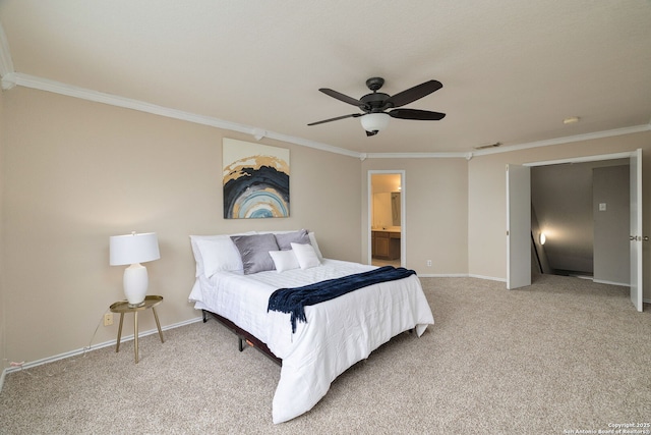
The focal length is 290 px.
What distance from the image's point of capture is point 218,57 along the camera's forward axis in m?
2.15

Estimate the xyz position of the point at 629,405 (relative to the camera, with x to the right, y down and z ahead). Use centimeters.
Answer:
(195, 121, 185)

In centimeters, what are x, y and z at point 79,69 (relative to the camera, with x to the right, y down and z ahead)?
(-198, -119, 232)

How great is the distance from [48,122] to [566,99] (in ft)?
16.2

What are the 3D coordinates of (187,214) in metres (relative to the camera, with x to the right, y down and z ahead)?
(-1.60, -0.04, 3.34)

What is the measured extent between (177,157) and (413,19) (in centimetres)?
274

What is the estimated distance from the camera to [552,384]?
6.83 ft

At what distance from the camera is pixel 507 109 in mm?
3266

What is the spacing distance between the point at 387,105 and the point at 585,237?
6191 millimetres

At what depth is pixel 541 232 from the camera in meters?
6.58

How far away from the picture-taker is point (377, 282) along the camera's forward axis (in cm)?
255

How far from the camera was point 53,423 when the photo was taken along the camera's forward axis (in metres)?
1.75

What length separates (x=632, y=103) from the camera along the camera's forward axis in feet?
10.2

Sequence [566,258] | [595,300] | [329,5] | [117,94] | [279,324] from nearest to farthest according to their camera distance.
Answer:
[329,5] < [279,324] < [117,94] < [595,300] < [566,258]

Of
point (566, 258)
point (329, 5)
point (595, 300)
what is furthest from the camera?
point (566, 258)

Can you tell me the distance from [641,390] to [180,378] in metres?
3.32

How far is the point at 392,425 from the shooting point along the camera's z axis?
66.9 inches

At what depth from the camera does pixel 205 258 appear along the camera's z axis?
10.2ft

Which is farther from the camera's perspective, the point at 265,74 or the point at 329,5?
the point at 265,74

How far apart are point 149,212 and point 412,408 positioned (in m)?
3.00

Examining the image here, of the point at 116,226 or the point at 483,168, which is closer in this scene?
the point at 116,226

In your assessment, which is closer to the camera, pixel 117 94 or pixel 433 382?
pixel 433 382

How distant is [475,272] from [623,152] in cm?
274
